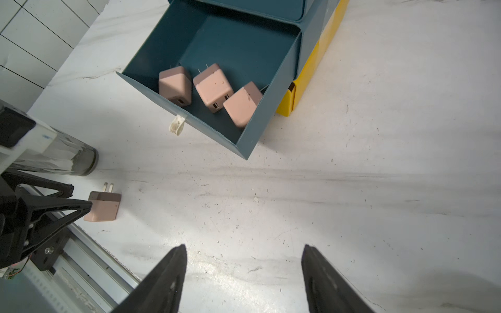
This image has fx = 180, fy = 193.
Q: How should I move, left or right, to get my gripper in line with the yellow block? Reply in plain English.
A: Horizontally, the yellow block is offset from the gripper to the right.
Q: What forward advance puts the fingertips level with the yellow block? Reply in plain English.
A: Depth-wise, along the approach, the yellow block lies in front of the fingers by 8.0 in.
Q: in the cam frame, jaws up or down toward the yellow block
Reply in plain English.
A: In the wrist camera frame, the gripper points at the yellow block by going up.
